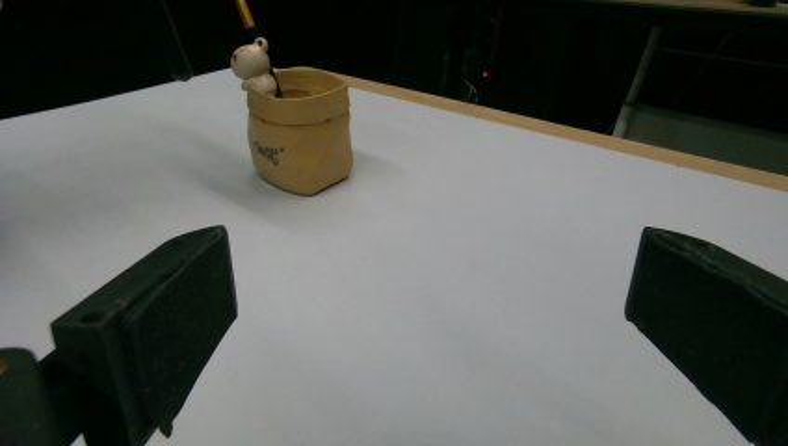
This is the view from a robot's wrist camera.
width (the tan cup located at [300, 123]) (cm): 7.6
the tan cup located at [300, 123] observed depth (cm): 27.9
